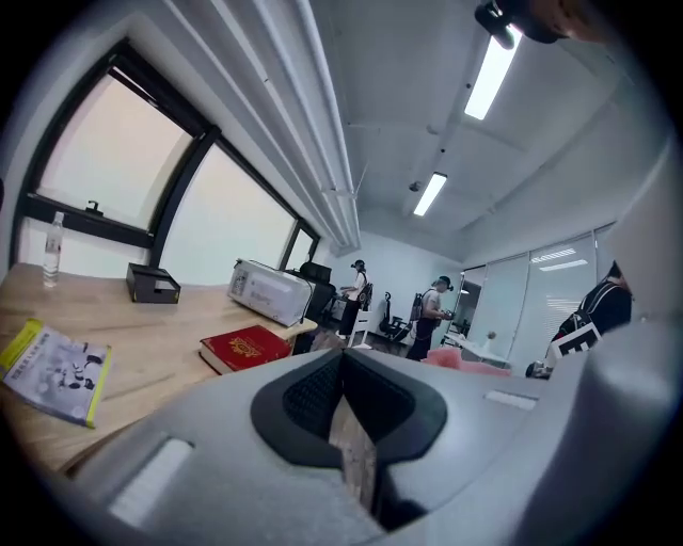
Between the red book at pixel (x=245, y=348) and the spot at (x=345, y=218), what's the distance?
About 240 cm.
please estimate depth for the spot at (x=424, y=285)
About 371 cm.
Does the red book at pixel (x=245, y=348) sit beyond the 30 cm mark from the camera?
Yes.
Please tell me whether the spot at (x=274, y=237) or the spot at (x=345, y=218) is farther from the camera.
The spot at (x=345, y=218).
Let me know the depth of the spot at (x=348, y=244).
About 417 cm.
